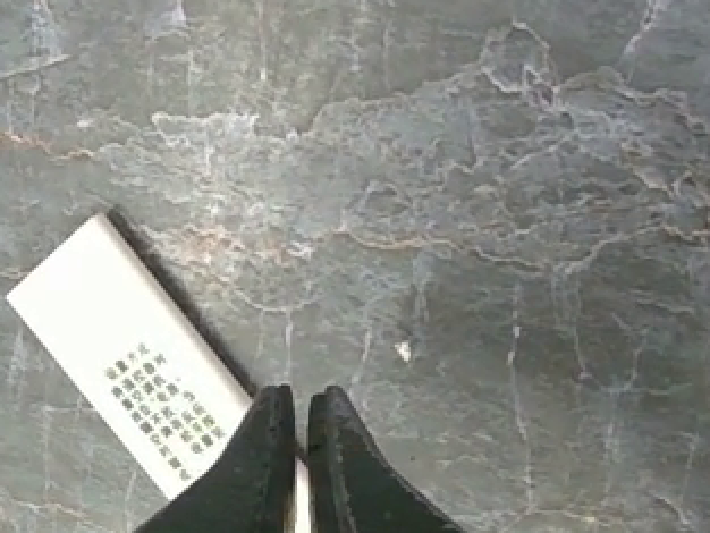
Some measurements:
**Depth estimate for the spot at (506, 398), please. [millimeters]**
About 173mm

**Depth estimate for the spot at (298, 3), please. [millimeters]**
About 165mm

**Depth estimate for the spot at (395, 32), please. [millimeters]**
About 162mm

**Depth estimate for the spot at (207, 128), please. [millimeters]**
About 175mm

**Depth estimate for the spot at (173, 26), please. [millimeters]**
About 172mm

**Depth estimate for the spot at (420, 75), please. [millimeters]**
About 163mm

